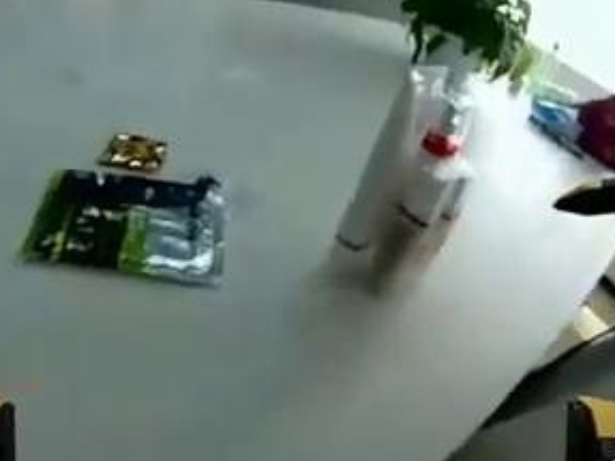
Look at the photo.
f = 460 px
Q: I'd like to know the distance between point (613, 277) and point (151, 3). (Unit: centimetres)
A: 252.1 cm
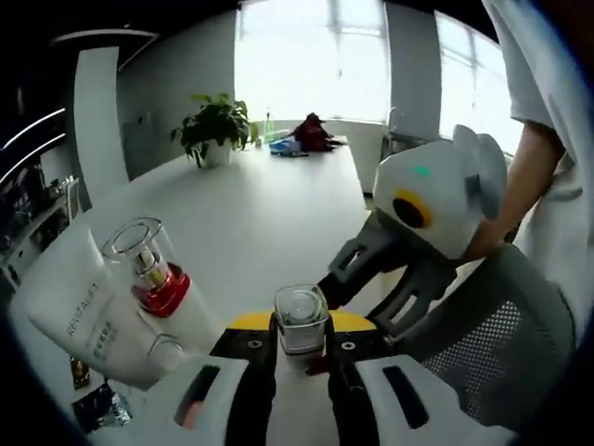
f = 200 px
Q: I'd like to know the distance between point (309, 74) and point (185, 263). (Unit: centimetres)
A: 226.1 cm
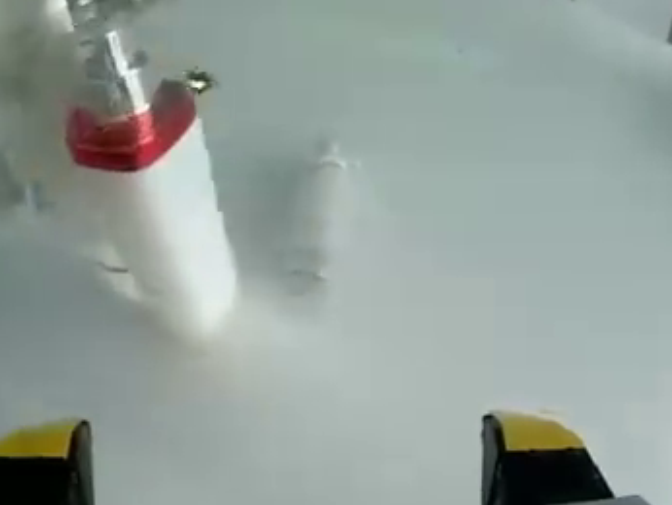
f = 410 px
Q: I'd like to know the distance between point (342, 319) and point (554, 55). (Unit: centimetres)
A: 49.2 cm
